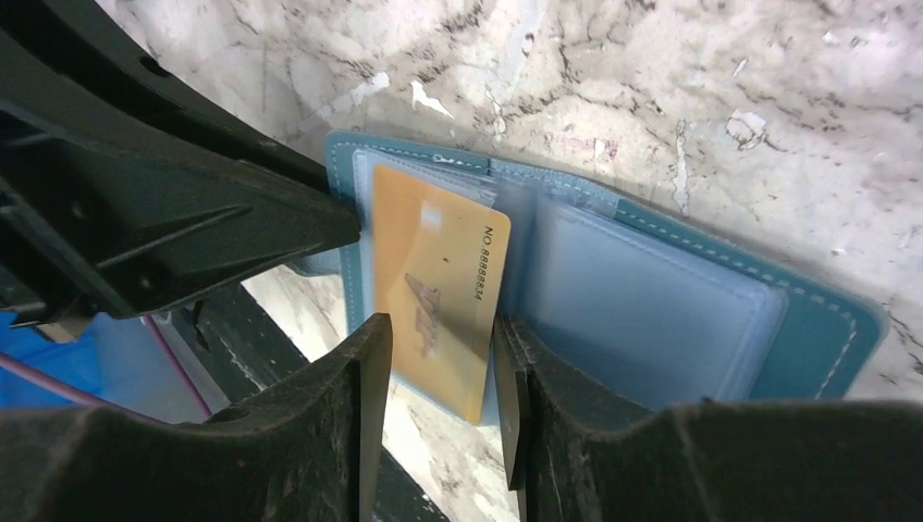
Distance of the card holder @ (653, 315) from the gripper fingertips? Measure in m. ~0.062 meters.
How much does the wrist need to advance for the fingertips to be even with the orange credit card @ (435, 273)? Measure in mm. ~15 millimeters.
